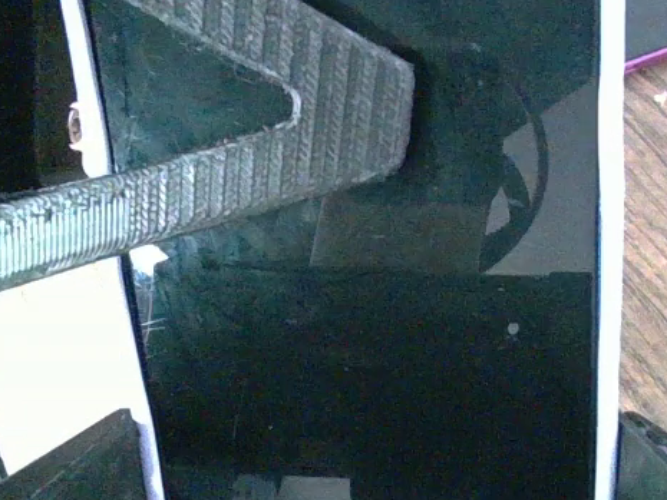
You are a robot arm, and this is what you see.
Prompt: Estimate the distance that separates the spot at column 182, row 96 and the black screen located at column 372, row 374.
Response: 0.048 m.

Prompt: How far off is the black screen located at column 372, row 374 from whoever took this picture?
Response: 0.083 m.

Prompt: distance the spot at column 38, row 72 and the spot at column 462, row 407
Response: 0.085 m.

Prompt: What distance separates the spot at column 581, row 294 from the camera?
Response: 0.075 m.

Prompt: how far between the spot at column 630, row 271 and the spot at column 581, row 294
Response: 0.143 m.

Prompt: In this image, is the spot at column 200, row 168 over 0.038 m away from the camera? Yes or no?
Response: Yes.

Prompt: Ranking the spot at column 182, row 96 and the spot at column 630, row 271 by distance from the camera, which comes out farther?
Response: The spot at column 630, row 271.

